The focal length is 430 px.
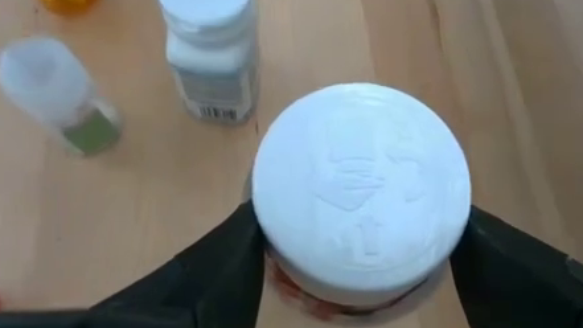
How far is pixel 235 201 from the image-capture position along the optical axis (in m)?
0.227

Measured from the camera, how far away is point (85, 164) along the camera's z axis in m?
0.233

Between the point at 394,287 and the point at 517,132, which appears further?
the point at 517,132

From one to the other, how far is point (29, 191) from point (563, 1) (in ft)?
1.178

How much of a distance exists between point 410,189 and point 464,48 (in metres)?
0.218

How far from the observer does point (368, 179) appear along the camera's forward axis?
89 millimetres

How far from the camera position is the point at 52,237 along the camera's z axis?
21.9cm

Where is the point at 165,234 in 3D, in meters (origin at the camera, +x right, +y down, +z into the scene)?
(-0.063, 0.036, 0.221)

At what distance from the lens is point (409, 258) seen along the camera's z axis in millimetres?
82

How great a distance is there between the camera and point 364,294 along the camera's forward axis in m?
0.082

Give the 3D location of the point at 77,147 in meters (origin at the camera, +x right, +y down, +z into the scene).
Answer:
(-0.108, -0.008, 0.222)

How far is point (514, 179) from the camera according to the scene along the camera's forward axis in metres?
0.236

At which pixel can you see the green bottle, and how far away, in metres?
(93, 130), 0.217 metres

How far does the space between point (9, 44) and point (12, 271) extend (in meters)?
0.134

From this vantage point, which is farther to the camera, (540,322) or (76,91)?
(76,91)

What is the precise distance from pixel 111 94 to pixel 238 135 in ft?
0.252

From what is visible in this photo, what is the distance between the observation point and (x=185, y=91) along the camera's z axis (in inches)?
8.35

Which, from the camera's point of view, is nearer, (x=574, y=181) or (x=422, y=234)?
(x=422, y=234)
